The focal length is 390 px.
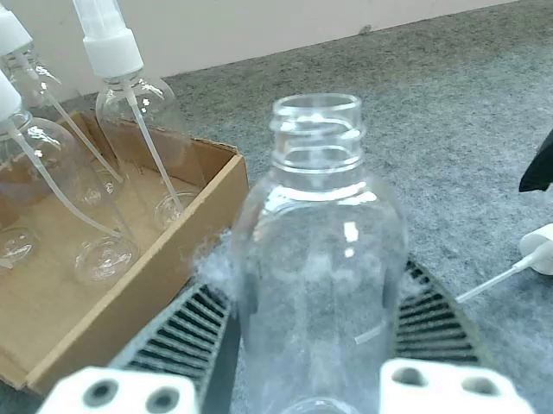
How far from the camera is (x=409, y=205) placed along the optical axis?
0.802ft

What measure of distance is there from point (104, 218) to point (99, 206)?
14mm

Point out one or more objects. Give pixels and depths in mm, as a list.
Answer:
- open bottle (320,250): 100 mm

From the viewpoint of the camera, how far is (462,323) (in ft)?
0.309

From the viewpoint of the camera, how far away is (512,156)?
0.266m

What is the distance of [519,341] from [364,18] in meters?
0.356

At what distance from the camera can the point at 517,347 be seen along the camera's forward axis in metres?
0.178

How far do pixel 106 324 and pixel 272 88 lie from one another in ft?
0.856

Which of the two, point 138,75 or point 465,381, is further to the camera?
point 138,75

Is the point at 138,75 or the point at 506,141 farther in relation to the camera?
the point at 506,141

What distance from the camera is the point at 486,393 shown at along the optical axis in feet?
0.246

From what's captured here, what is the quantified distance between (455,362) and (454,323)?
1.3 cm

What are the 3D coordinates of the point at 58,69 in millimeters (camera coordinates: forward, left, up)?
(377, 210, 133)

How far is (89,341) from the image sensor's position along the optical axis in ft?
0.539

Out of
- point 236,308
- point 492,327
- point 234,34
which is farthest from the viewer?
point 234,34

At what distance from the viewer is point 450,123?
0.979 ft

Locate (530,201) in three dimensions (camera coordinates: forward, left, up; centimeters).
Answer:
(23.7, -15.3, 0.4)

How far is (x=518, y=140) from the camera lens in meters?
0.277
